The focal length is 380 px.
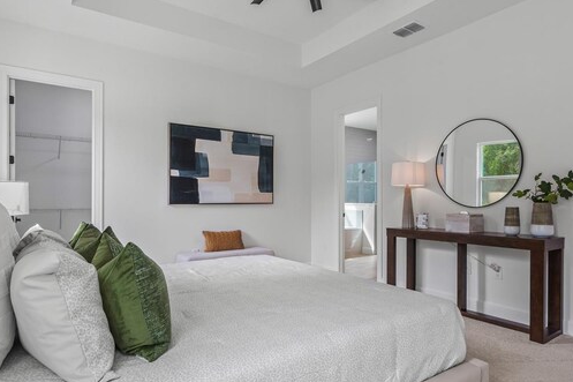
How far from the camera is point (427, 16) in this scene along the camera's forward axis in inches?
137

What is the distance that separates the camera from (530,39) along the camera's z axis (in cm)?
320

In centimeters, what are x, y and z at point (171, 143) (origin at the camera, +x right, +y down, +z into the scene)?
(-132, -54, 443)

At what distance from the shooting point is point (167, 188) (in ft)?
14.4

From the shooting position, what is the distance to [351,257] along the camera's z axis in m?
7.09

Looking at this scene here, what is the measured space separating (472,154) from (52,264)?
11.7ft

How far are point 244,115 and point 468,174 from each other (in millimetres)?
2838

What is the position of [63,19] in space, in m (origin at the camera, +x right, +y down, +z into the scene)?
(-2.02, -1.56, 3.59)

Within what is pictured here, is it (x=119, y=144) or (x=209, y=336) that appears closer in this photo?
(x=209, y=336)

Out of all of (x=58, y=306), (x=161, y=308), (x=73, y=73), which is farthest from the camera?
(x=73, y=73)

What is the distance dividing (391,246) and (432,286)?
622mm

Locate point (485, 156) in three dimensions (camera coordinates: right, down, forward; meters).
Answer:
(1.87, -0.32, 3.48)

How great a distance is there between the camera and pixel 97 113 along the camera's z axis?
13.3ft

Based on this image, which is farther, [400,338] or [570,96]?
[570,96]

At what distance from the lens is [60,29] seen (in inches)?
150

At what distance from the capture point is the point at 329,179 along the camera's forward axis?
5339mm

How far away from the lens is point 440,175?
12.7 ft

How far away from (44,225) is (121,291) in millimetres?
4539

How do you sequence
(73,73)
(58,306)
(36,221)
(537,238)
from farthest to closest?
(36,221)
(73,73)
(537,238)
(58,306)

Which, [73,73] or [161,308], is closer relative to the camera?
[161,308]

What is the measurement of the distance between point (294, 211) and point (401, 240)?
1687 mm

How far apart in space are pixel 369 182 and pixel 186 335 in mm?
6994

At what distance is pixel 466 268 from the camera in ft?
11.7
